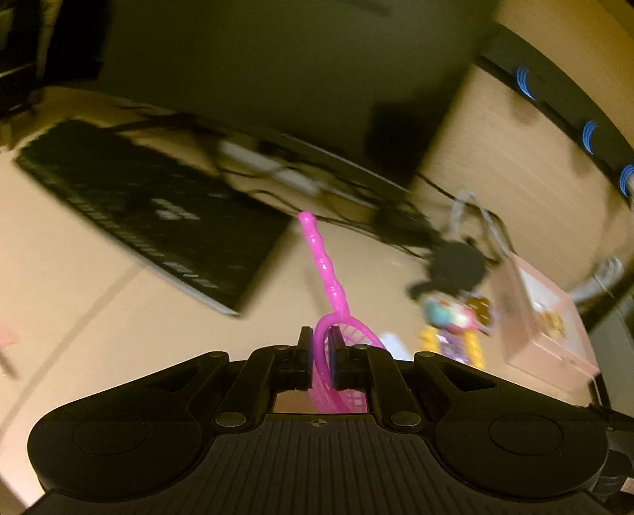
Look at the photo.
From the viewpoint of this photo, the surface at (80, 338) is 17.5 cm away.
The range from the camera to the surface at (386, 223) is 41.8 cm.
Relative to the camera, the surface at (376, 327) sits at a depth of 30.5 cm.
